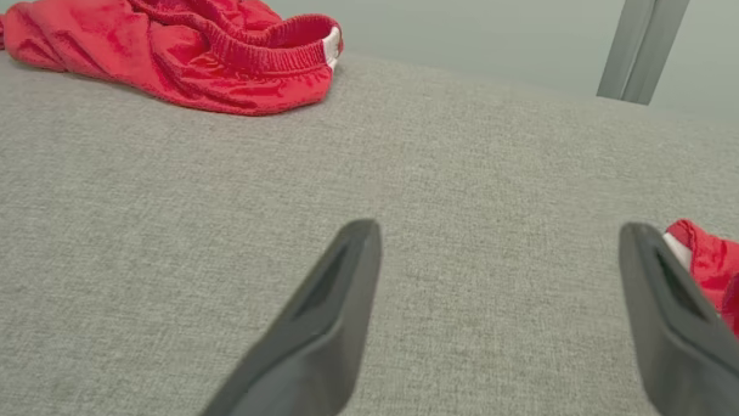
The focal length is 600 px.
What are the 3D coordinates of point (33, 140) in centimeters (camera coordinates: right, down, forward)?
(-16.6, -3.4, 32.9)

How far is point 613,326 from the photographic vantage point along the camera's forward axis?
235 mm

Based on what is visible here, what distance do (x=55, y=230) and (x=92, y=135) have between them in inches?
3.16

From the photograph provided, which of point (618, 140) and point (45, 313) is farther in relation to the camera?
point (618, 140)

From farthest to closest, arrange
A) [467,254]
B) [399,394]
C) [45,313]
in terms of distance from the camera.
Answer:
[467,254], [45,313], [399,394]

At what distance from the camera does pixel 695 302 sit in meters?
0.077

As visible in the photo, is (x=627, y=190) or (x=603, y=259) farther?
(x=627, y=190)

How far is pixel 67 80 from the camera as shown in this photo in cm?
39.0

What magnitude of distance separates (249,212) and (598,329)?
0.163 m

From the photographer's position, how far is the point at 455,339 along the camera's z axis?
0.748 ft

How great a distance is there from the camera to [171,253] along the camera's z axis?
0.260 metres

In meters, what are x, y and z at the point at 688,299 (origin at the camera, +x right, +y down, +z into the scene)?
(0.046, 0.013, 0.078)

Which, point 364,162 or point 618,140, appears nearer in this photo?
point 364,162

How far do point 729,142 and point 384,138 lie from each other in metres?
0.259

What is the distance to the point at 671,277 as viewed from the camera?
82 mm

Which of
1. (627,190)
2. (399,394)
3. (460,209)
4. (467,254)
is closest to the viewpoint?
(399,394)

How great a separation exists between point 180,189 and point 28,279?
0.072 metres

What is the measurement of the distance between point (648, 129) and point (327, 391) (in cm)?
38.5

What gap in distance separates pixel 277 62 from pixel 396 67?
10.9cm

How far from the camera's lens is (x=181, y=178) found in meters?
0.304

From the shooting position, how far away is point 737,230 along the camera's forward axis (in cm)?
29.4

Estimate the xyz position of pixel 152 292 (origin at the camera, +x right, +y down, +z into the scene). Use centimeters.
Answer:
(-8.1, 3.2, 24.4)

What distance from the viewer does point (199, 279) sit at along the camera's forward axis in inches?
9.83
